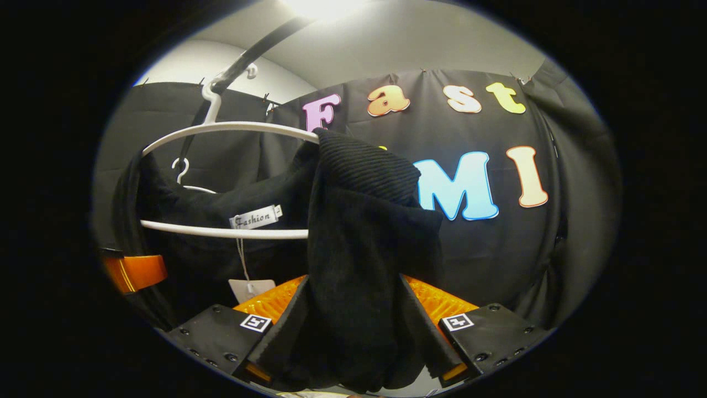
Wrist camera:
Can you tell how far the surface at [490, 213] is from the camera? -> 55.2 cm
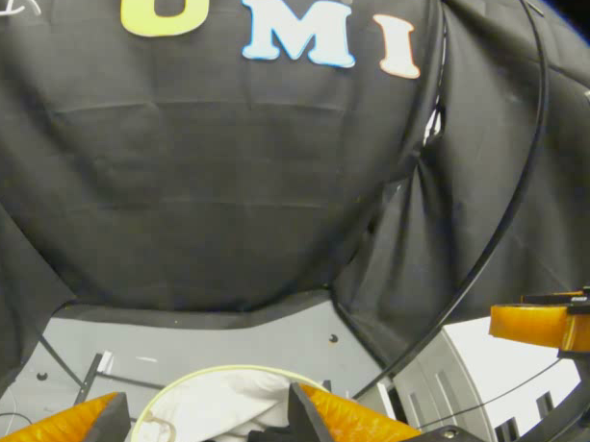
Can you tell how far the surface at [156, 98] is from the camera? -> 77.0 cm
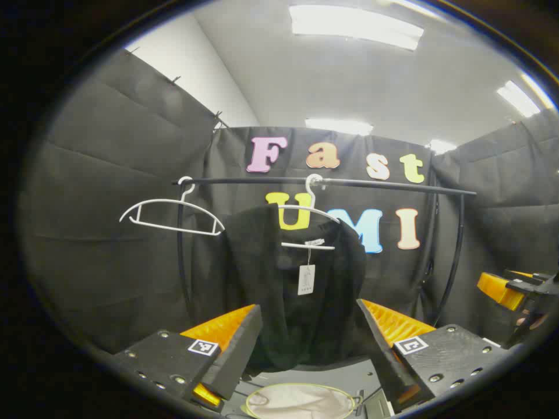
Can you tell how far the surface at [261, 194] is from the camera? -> 128.3 cm
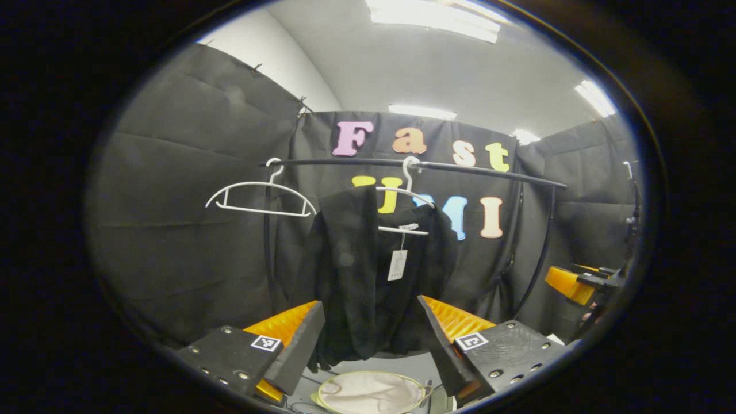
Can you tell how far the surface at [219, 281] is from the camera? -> 69.7 cm
